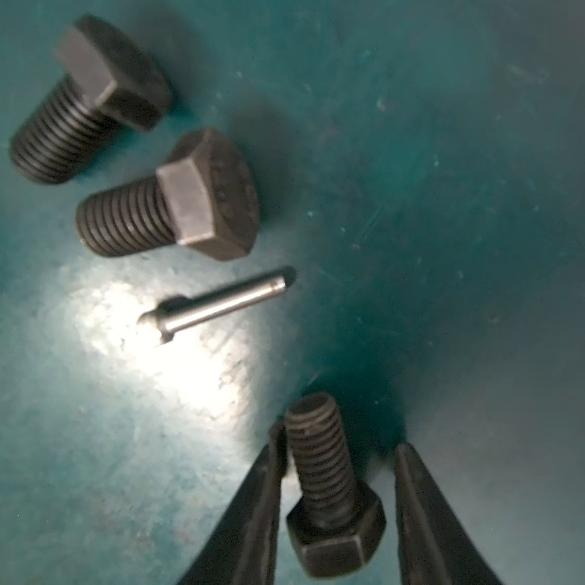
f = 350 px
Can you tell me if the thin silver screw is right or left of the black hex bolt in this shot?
left

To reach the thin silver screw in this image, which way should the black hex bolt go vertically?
up

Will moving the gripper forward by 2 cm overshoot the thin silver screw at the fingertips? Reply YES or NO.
YES

